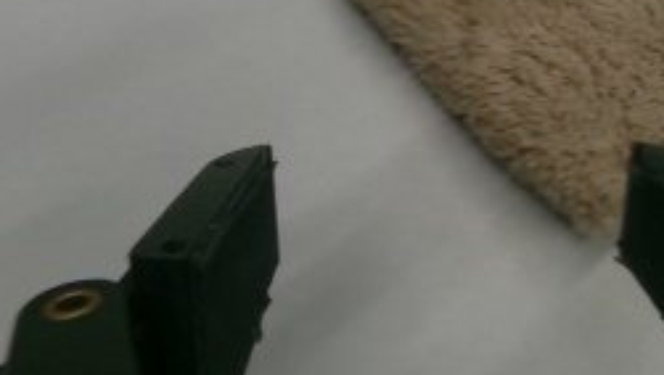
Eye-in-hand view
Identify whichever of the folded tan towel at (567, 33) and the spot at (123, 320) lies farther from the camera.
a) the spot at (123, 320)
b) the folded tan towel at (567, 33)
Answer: b
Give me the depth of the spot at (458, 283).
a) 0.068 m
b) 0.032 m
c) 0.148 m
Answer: c
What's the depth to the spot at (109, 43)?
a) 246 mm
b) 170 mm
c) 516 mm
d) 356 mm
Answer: b
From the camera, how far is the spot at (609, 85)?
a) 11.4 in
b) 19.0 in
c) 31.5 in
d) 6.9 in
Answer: d
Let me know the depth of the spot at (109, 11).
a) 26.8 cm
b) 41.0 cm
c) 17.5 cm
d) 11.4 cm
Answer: c
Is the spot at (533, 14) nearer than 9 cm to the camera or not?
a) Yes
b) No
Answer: b
